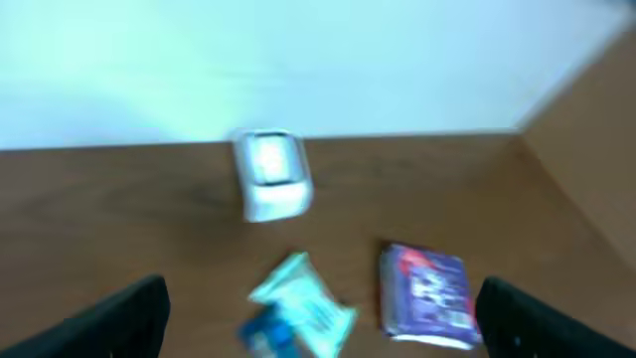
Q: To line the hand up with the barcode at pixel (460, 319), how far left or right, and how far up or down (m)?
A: 0.19 m to the right, then 0.29 m down
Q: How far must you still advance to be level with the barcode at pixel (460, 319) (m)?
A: 0.24 m
